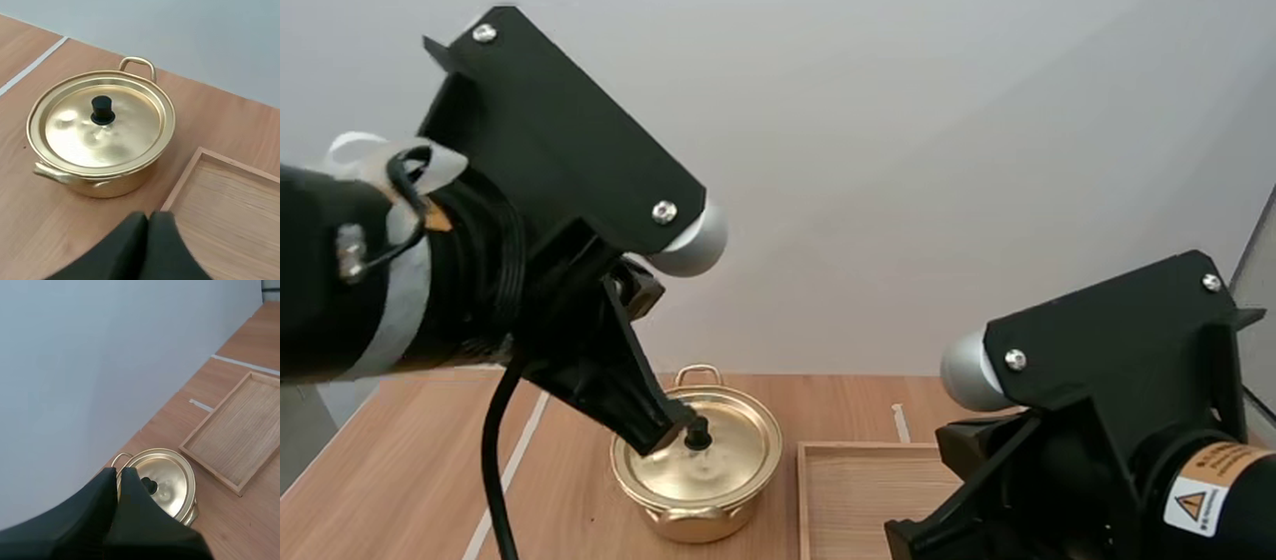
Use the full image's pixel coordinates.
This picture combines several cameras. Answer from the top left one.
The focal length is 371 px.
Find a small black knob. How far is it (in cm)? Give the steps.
Pixel: (103, 110)
Edge pixels: (102, 95), (102, 125)
Span in pixels = 125 - 95 = 30 px
Physical span ≈ 3.3 cm
Distance = focal length * physical span / span in pixels = 371 * 3.3 / 30 = 40.8 cm
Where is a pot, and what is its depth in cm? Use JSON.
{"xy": [101, 172], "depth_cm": 37.7}
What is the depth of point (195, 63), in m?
0.581
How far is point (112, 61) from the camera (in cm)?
62.2
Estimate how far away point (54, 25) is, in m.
0.657
